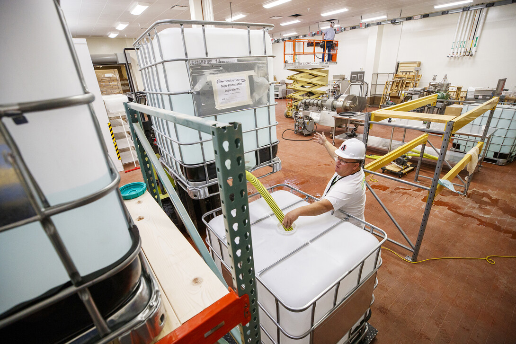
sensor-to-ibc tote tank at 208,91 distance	2.06 metres
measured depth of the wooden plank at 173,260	1.33 metres
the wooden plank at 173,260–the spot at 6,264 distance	0.64 metres
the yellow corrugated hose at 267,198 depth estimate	1.78 metres
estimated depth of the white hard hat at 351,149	2.38 metres
